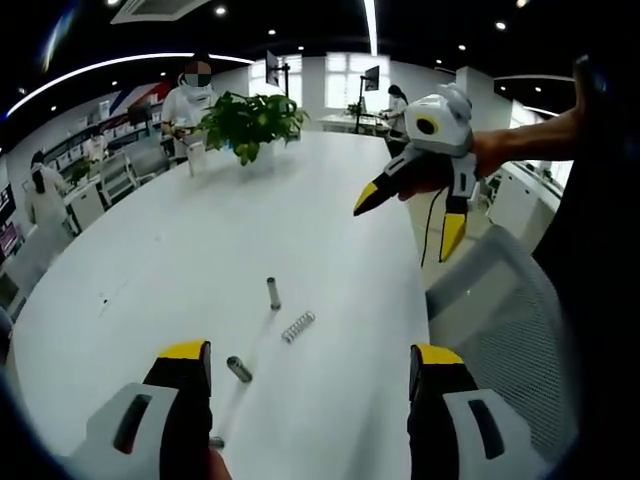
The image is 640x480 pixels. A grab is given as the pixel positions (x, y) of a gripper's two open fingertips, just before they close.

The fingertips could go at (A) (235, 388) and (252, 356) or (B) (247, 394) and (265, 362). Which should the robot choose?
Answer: A

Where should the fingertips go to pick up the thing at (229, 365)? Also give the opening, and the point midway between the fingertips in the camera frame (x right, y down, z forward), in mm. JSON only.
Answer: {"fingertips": [[221, 374], [261, 367]], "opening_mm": 47, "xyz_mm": [-81, 133, 195]}

